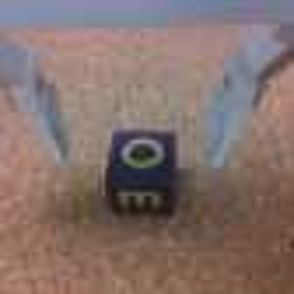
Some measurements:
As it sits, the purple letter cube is 4 centimetres tall.
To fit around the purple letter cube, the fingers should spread 3 centimetres.
